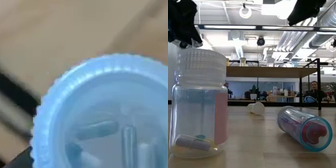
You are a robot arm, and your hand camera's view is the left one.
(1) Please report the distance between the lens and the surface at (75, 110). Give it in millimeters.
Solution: ~72 mm.
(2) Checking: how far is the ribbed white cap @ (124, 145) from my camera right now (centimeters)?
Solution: ~7.2 cm.
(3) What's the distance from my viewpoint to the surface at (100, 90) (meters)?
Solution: ~0.072 m.
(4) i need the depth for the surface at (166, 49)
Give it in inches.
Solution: ~16.3 in.
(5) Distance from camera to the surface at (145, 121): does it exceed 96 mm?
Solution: No.
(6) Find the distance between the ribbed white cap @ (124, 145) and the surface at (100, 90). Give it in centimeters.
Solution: ~1.3 cm.
